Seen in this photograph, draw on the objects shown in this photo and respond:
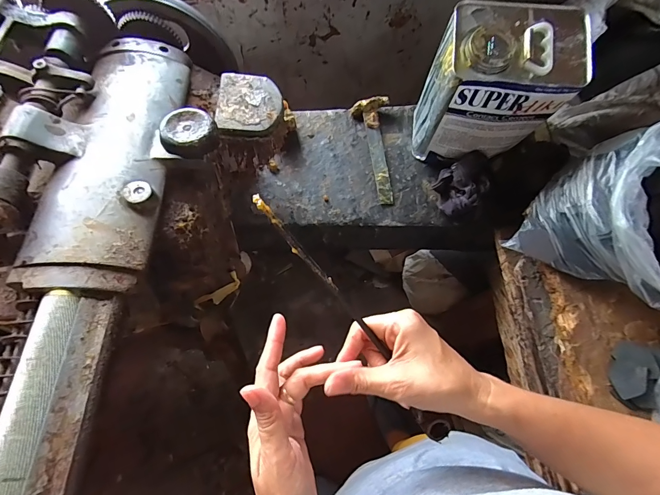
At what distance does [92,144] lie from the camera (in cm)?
36.4

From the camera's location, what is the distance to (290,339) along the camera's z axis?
131.2 cm

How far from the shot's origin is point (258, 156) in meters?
0.469

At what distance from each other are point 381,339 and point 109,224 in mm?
269

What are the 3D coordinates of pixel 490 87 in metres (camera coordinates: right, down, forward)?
(0.190, -0.190, 0.413)

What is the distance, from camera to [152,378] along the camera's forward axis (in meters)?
1.204

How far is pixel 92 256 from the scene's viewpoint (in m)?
0.308

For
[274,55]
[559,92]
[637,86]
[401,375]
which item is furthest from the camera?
[274,55]

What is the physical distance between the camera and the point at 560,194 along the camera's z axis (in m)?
0.451

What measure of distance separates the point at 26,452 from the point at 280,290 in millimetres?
1116

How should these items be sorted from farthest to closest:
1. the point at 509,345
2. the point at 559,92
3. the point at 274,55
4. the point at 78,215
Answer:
the point at 274,55 > the point at 509,345 > the point at 559,92 > the point at 78,215

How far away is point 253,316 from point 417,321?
112.0 cm

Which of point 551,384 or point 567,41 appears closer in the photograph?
point 567,41

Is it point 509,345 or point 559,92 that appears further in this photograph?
point 509,345

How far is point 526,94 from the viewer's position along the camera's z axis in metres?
0.410

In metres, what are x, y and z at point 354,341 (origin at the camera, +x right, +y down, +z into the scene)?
(0.021, 0.081, 0.300)

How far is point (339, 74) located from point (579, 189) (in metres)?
0.728

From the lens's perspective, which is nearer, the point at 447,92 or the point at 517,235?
the point at 447,92

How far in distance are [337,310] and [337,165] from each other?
0.778m

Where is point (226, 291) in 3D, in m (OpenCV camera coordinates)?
(-0.150, 0.064, 0.508)

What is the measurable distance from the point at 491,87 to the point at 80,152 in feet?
1.510

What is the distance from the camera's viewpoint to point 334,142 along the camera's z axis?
64.2cm

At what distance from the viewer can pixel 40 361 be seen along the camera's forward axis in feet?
0.900
